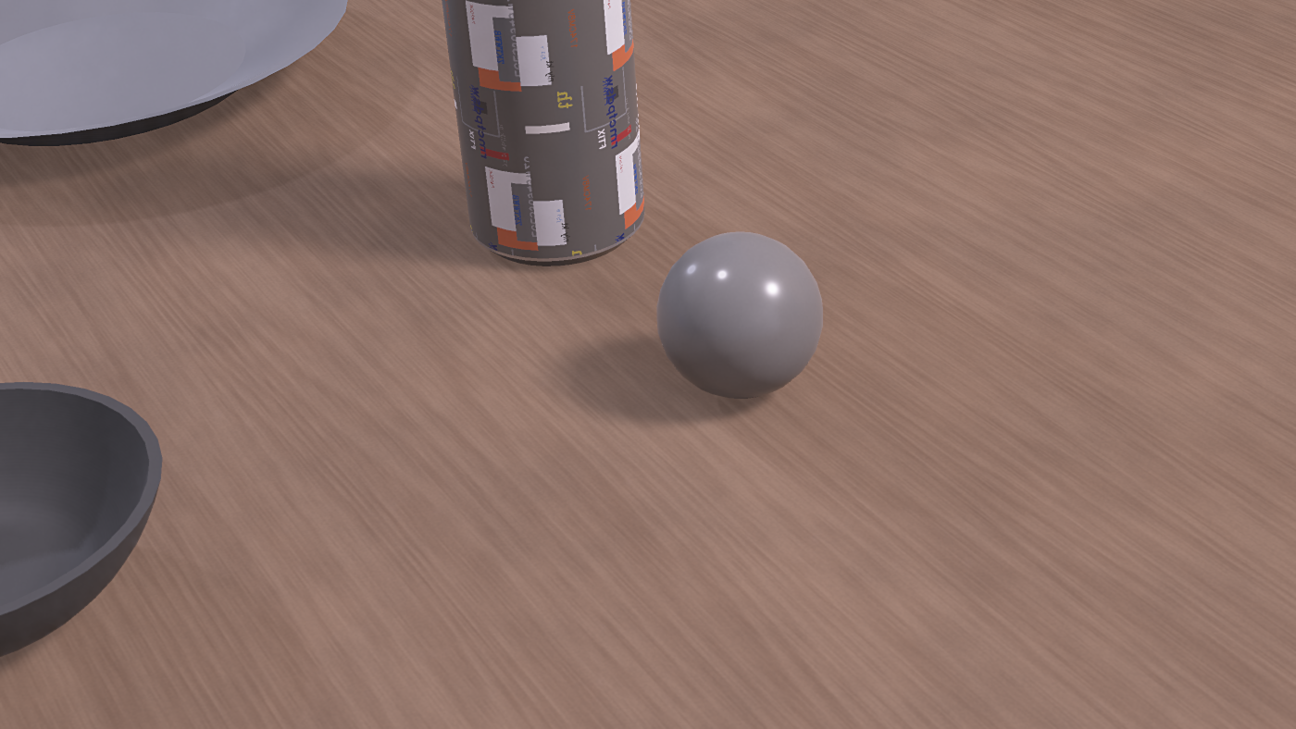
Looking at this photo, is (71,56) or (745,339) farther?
(71,56)

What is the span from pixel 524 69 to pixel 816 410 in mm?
125

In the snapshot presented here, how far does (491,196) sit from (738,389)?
0.11 m

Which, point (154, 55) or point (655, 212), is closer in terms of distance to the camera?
point (655, 212)

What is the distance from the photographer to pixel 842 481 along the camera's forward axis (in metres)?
0.46

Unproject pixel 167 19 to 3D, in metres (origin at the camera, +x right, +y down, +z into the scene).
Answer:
(-0.186, -0.133, 0.725)

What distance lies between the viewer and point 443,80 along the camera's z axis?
671 millimetres

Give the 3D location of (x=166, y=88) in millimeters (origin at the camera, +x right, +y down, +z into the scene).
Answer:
(-172, -99, 670)

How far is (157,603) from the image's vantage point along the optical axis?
1.416 feet

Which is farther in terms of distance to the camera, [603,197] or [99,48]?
[99,48]

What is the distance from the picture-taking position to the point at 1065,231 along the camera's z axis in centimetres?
55.2

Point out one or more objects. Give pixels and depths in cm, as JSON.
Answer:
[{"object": "ball", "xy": [740, 315], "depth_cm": 46.1}]

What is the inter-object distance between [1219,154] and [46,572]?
37.1 cm

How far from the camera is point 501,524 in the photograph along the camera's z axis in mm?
449

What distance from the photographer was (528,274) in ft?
1.80

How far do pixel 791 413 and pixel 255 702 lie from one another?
157mm

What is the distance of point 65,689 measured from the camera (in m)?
0.41

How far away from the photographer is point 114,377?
515mm
